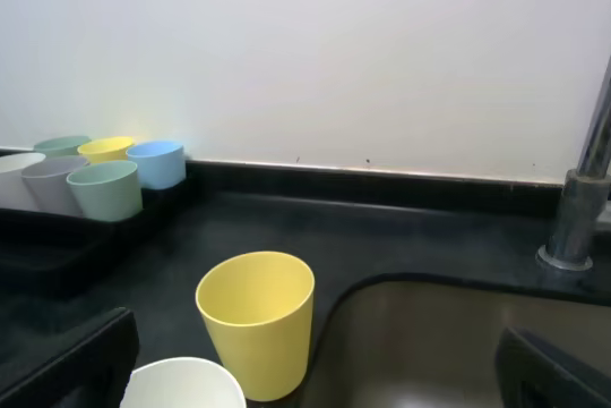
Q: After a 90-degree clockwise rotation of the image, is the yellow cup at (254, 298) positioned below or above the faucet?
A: above
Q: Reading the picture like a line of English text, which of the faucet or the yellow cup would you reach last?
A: the faucet
